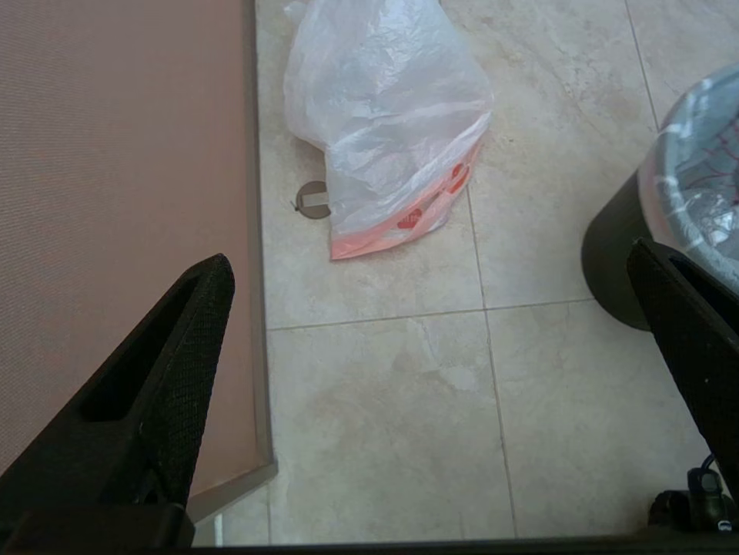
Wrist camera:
> Which is the far one, pixel <119, 79> or pixel <366, 419>?
That would be pixel <366, 419>.
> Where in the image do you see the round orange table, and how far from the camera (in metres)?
I can't spot any round orange table.
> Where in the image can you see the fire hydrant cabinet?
I can't see the fire hydrant cabinet here.
> Measured from the camera, is the bin farther than pixel <135, 164>? Yes or no?
yes
